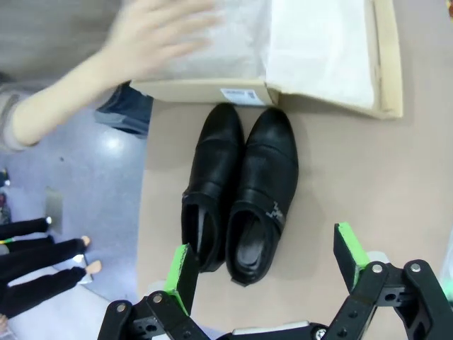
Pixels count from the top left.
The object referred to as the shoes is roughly 27.0 centimetres long.
